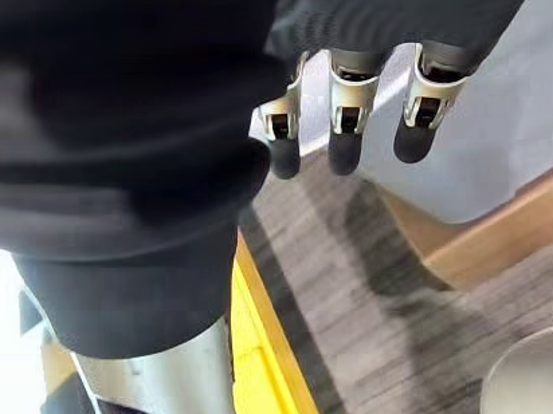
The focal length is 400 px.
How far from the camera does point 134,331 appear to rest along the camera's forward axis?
6.6 cm

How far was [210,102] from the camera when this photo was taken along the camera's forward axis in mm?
53

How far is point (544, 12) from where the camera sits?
8.33 inches

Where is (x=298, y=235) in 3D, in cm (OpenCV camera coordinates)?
(4.1, 5.3, 75.7)

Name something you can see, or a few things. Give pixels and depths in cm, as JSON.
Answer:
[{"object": "grey carpet floor", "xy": [401, 367], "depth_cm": 57.6}]

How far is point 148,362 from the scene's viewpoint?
7.0 cm

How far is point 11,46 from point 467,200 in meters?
0.381

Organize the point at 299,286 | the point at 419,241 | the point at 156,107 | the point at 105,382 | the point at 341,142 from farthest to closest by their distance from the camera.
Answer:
the point at 299,286
the point at 419,241
the point at 341,142
the point at 105,382
the point at 156,107

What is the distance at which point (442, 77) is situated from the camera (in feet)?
0.391

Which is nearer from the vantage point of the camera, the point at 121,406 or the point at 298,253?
the point at 121,406

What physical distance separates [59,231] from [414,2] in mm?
63

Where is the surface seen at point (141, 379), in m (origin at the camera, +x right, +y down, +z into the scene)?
(-0.025, 0.031, 0.071)

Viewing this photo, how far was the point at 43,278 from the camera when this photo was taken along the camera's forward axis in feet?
0.195

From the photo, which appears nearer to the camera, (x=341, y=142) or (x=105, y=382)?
(x=105, y=382)

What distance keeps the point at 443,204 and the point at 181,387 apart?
0.335 m

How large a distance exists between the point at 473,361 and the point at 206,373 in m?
0.564

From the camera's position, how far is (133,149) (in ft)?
0.166

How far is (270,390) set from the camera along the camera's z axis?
0.452 meters
